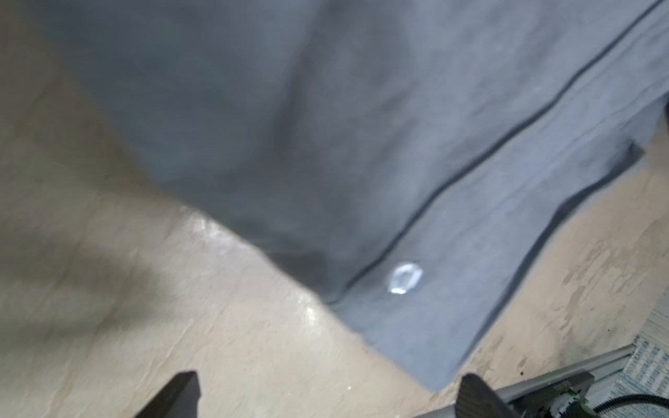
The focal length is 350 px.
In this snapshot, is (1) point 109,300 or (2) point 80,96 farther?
(1) point 109,300

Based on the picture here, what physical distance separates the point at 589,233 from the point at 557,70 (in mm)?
219

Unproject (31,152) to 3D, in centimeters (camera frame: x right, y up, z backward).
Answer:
(-6.9, 1.2, -7.7)

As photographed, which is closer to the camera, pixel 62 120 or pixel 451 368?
pixel 62 120

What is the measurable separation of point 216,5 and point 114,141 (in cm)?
4.0

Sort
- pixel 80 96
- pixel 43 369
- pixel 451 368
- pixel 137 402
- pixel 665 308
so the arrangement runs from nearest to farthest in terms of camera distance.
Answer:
pixel 80 96 < pixel 43 369 < pixel 137 402 < pixel 451 368 < pixel 665 308

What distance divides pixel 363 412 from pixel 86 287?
0.162m

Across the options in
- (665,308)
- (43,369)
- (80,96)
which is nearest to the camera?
(80,96)

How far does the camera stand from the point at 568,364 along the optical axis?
405 millimetres

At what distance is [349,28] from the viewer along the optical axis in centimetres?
8.2

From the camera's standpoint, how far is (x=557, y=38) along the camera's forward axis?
11.0 cm

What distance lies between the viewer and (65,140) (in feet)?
0.261

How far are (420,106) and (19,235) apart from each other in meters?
0.107

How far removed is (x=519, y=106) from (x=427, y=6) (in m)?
0.052

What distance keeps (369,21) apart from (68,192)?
83mm

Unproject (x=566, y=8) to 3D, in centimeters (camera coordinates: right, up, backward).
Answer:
(7.1, 5.8, -10.6)

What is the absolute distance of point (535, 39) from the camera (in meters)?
0.106

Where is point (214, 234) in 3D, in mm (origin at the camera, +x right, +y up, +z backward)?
(-38, -7, -109)

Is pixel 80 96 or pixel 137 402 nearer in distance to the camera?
pixel 80 96

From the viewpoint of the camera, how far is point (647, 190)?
1.066 ft

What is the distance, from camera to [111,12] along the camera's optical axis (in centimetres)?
7.3

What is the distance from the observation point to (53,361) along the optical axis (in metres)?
0.099

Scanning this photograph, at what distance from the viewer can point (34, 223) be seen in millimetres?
83
